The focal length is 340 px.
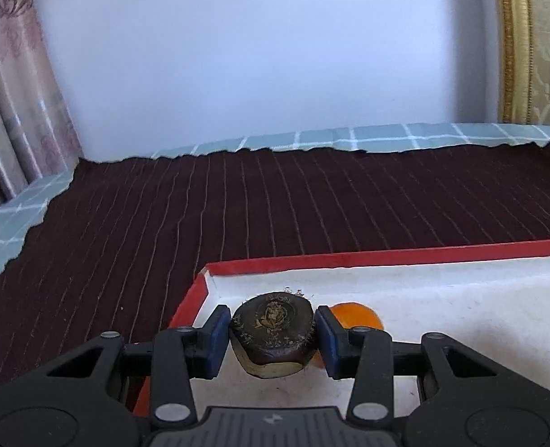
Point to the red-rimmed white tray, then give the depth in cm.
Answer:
[411, 258], 22.2 cm

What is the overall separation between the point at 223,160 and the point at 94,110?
2.278ft

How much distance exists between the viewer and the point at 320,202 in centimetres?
35.7

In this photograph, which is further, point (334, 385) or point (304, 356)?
point (334, 385)

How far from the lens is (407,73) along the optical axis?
2.177 ft

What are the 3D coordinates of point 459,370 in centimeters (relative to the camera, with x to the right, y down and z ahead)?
(5.2, 4.1, 7.7)

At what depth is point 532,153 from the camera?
369 millimetres

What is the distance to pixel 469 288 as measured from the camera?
220mm

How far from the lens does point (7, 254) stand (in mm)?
393

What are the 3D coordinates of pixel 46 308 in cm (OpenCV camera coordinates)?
(-23.5, 8.6, 28.1)

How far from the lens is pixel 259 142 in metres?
0.54

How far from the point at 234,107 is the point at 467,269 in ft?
2.39

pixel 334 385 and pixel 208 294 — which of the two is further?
pixel 208 294

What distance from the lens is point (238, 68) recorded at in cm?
75.6

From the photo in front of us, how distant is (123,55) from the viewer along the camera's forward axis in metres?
0.79

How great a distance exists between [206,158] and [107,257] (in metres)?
0.23

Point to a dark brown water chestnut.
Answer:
[272, 334]

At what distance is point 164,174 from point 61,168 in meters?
0.76

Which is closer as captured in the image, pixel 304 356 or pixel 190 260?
pixel 304 356
